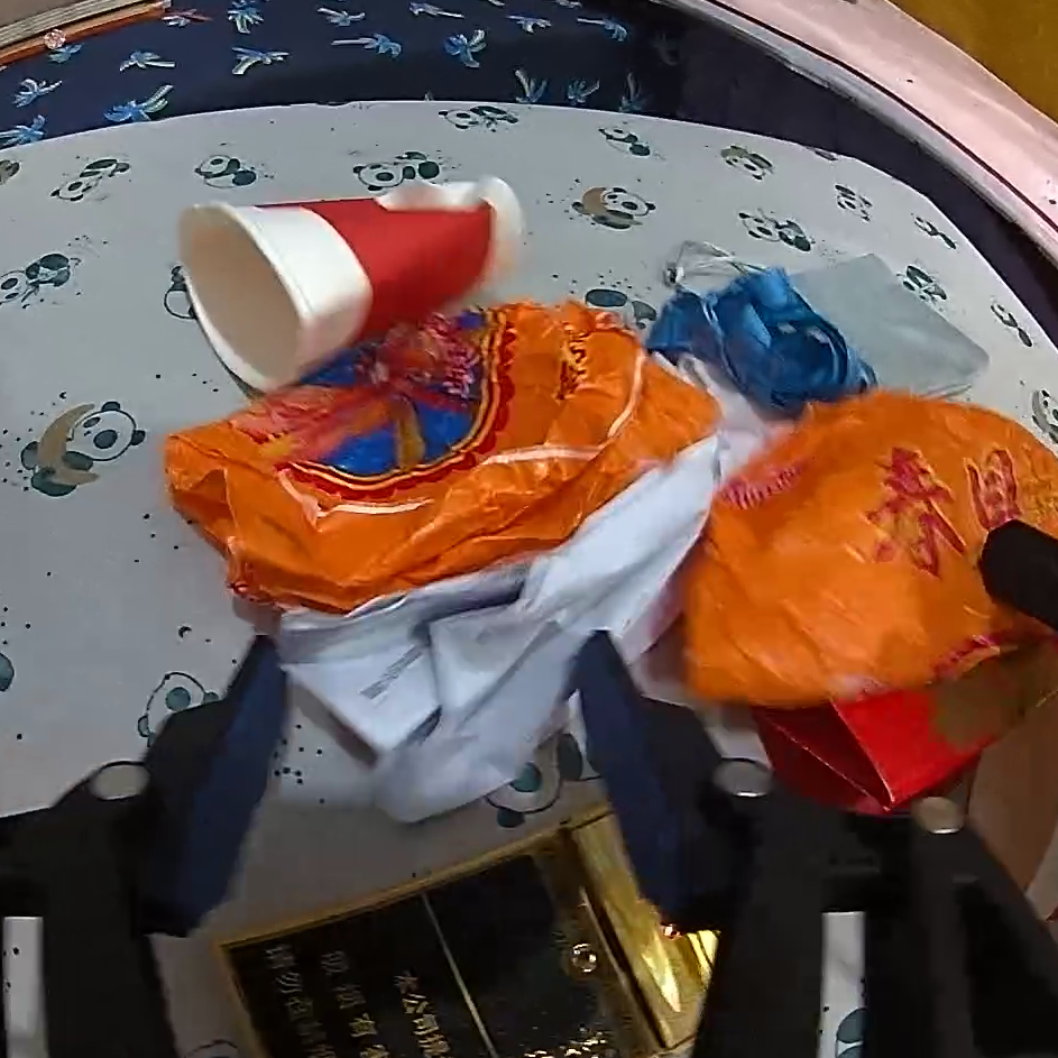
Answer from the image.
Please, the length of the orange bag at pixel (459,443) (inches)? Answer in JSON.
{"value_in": 4.7}
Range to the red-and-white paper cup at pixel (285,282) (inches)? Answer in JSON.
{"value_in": 5.7}
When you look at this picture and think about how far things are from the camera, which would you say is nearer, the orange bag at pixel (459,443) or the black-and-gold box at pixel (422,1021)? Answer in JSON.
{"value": "black-and-gold box"}
